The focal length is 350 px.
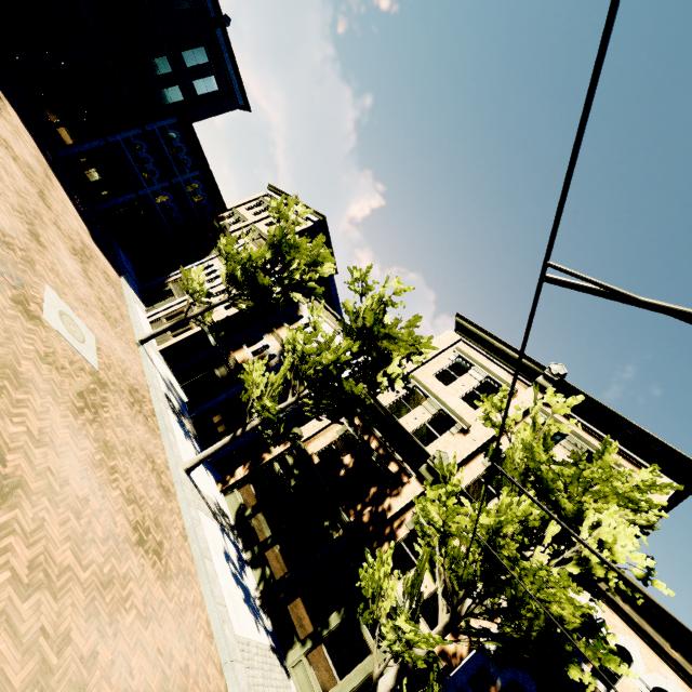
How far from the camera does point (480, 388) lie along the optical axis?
16.7m

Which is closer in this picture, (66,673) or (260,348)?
(66,673)

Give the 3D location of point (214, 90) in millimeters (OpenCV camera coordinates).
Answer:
(-10904, -21225, 28719)

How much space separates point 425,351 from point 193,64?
98.3 feet

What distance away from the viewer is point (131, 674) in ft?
16.3

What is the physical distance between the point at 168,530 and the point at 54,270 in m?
8.93

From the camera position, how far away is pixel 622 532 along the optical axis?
6.40m

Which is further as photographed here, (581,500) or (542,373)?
(542,373)

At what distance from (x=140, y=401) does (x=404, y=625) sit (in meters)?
10.4

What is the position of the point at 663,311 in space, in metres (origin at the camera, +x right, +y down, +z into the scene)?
(1.42, -0.15, 1.55)

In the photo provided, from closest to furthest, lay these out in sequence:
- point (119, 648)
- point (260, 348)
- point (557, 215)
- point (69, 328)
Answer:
point (557, 215)
point (119, 648)
point (69, 328)
point (260, 348)

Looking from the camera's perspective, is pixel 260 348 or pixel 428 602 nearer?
pixel 428 602

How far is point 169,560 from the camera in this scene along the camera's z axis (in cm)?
779

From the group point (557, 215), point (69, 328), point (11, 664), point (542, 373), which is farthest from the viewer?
point (542, 373)

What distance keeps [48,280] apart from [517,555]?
1416 centimetres

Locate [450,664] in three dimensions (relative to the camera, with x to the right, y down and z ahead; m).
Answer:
(3.05, 9.32, 10.12)

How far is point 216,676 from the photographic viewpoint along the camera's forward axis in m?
7.02

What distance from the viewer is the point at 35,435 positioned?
5828mm

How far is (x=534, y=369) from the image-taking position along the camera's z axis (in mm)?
16234

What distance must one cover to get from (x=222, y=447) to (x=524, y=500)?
31.5 ft

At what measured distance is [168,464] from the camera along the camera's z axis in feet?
36.7

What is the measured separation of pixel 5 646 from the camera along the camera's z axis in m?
3.58

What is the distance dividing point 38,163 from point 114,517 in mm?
19825
